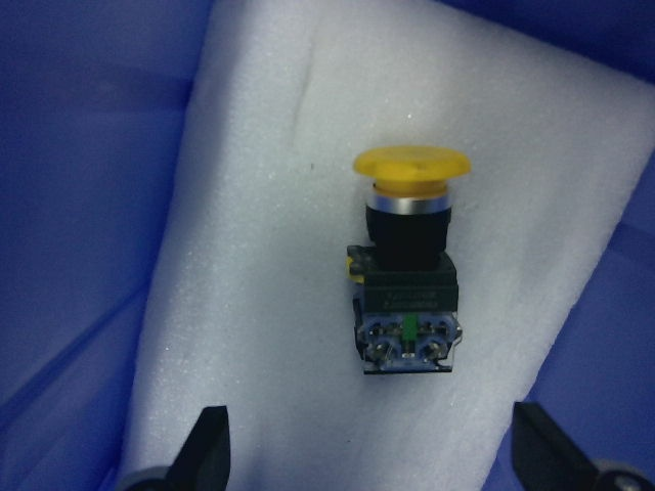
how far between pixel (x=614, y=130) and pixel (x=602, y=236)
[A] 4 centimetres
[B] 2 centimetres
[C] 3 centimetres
A
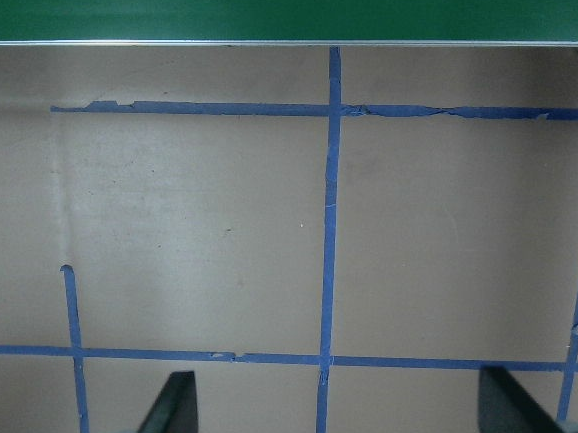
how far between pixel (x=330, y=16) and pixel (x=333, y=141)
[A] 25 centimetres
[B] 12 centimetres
B
